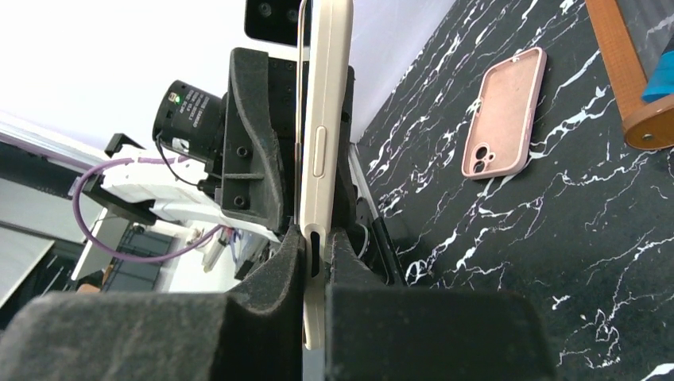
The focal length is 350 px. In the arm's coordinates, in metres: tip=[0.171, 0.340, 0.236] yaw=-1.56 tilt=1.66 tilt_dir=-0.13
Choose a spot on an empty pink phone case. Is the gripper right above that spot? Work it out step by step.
Empty pink phone case: at (503, 113)
Where the gripper would land: (595, 353)
Gap right in the image ≈ 0.051 m (measured parallel to the ground, though from here the point appears left of the landing spot)
Gap up in the image ≈ 0.246 m
Image right, in the arm's axes = (cos(yaw), sin(yaw)) = (cos(-1.56), sin(-1.56)) = (0.011, -1.000)
Image up, in the arm's axes = (-sin(yaw), cos(yaw)) = (1.000, 0.011)
Move = gap right × image right + gap up × image up = 0.051 × (0.011, -1.000) + 0.246 × (1.000, 0.011) = (0.247, -0.048) m
New position = tip + move = (0.171, 0.340) + (0.247, -0.048) = (0.418, 0.292) m
Distance to move = √(0.247² + (-0.048)²) = 0.252 m
Lined up (within 0.02 m)? 0.252 ≥ 0.02, so no
